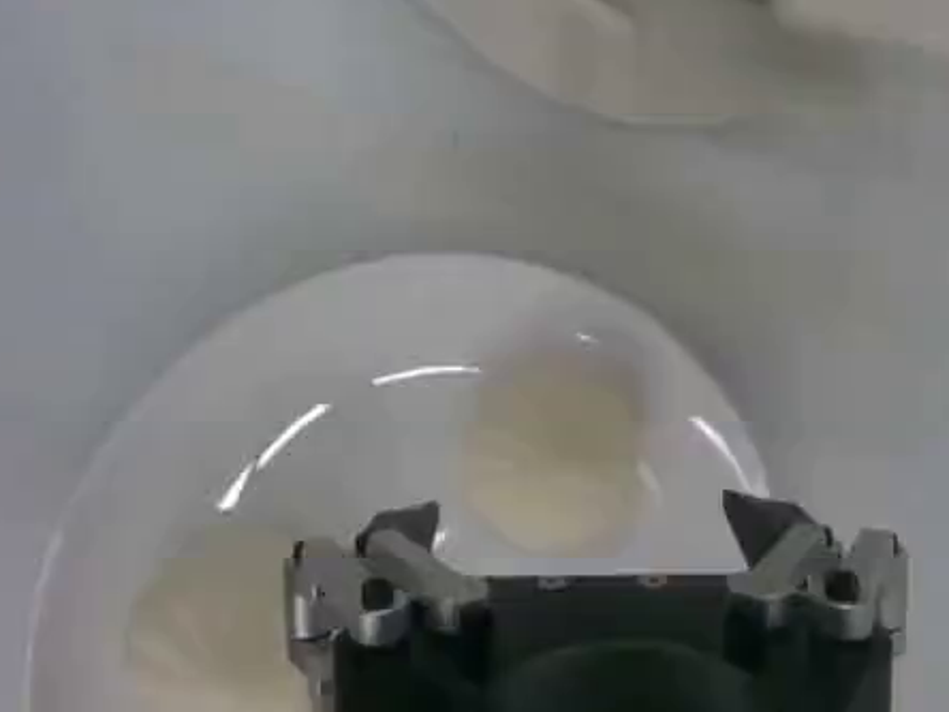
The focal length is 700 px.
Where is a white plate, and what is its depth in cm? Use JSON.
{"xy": [321, 392], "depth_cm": 28.9}
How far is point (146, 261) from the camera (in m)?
0.279
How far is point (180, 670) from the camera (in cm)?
27.0
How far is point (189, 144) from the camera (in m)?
0.285
